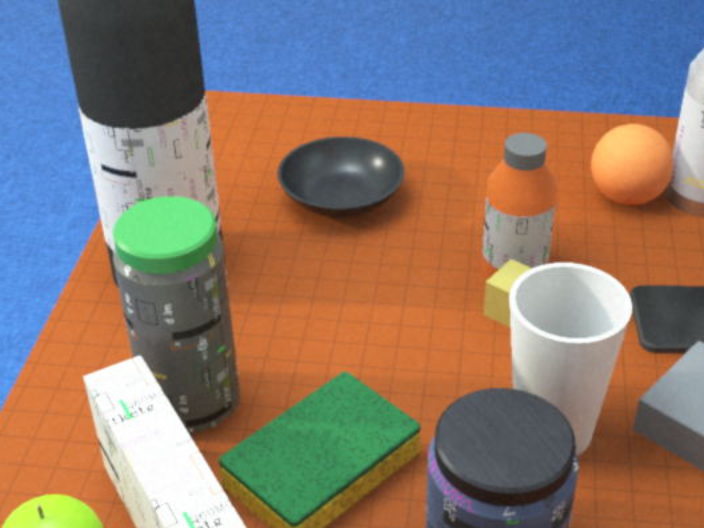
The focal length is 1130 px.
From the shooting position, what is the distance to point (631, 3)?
9.006 ft

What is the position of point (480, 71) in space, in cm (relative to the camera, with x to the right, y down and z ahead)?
(28.5, -42.6, 250.1)

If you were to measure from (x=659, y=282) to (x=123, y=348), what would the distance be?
1.337ft

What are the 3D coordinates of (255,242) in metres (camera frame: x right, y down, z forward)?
(-0.078, -0.018, 0.917)

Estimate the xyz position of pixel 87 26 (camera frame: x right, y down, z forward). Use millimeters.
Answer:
(-167, -150, 720)

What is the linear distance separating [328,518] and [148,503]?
12.3 cm

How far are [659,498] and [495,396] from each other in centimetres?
14.7

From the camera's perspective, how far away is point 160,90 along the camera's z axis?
75.0 centimetres

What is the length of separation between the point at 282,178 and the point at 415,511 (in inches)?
13.41

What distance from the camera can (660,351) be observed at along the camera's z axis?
0.804 m

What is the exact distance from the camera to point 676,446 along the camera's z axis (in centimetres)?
72.7

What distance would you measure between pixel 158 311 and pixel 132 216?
60mm

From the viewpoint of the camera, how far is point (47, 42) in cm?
264.0

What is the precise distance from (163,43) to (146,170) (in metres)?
0.095

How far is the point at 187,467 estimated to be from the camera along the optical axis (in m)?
0.626

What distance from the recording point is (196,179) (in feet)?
2.658

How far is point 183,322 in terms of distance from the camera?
0.689 m

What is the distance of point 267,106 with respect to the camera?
42.53 inches
